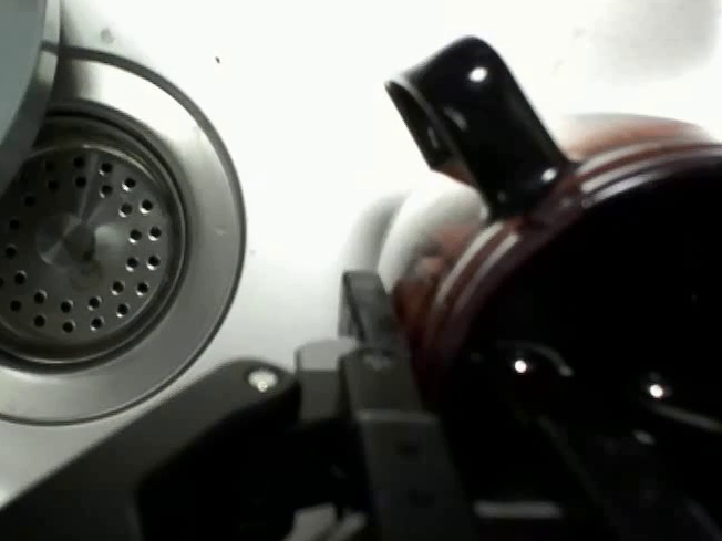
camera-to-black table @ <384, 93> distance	No black table in this image.
lens-to-spot at pixel <51, 128> distance	254 mm.
the spot at pixel <270, 45> depth (from camera)	265 mm.
drain (x, y)	<66, 240>
